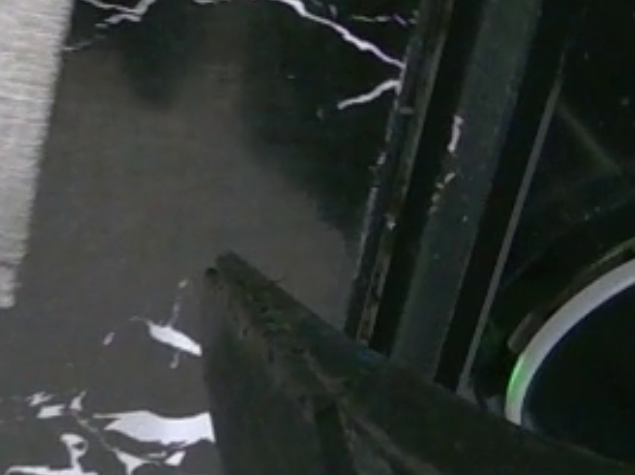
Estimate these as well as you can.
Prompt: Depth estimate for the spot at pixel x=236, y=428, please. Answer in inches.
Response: 4.9 inches

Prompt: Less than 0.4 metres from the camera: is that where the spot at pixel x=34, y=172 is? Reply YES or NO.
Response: YES

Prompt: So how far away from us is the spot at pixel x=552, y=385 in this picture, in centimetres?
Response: 19.0 centimetres

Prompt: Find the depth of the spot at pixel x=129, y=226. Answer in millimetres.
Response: 179 millimetres

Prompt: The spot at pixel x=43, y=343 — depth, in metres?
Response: 0.190 metres

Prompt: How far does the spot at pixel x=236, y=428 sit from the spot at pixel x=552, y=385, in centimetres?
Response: 8.2 centimetres

